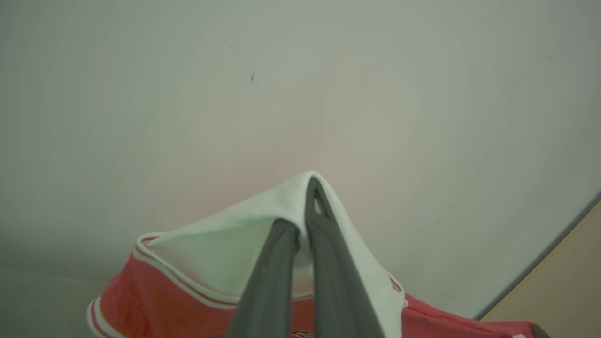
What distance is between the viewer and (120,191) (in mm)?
305

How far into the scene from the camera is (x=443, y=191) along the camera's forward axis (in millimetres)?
536

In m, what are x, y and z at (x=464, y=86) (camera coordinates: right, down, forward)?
(0.307, -0.175, 0.418)

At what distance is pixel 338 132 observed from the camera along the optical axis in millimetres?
378

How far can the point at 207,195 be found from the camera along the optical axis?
350mm

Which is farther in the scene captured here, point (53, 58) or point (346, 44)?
point (346, 44)

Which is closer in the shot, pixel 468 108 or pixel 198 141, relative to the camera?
pixel 198 141

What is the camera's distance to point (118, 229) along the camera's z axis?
0.325 metres

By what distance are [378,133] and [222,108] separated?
263mm

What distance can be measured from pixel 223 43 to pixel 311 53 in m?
0.115

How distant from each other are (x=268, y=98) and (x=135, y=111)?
0.543 ft

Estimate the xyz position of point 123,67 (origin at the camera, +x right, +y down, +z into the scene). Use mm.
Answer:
(-202, -127, 250)

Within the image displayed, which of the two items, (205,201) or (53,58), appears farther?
(205,201)

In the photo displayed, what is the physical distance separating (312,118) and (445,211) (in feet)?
1.469

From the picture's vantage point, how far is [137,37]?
243mm

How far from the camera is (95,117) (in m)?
0.261

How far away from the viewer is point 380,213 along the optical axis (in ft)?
1.626
